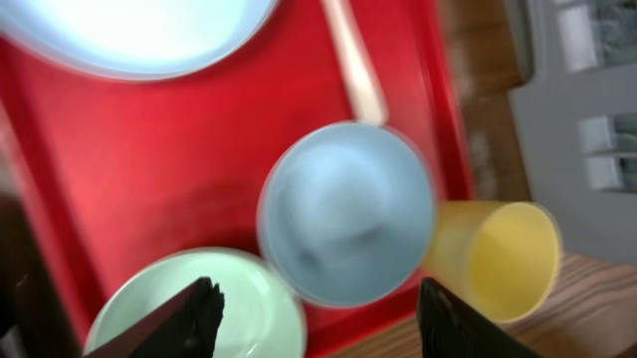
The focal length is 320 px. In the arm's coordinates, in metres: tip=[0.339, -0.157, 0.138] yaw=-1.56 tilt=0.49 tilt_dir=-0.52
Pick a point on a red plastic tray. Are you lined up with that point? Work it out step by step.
Red plastic tray: at (144, 158)
Spot straight below the gripper: (270, 228)
Gap right in the image ~ -0.080 m
Gap up in the image ~ 0.043 m
Image right, in the arm's axes = (cos(yaw), sin(yaw)) = (cos(-1.56), sin(-1.56)) = (0.011, -1.000)
Image up, in the arm's axes = (-sin(yaw), cos(yaw)) = (1.000, 0.011)
Move = gap right * image right + gap up * image up = -0.080 * (0.011, -1.000) + 0.043 * (1.000, 0.011) = (0.042, 0.080) m
New position = tip + move = (0.339, -0.157) + (0.042, 0.080) = (0.381, -0.077) m
Length of the move = sqrt(0.042**2 + 0.080**2) = 0.090 m
Lined up (within 0.02 m)? 0.090 >= 0.02, so no
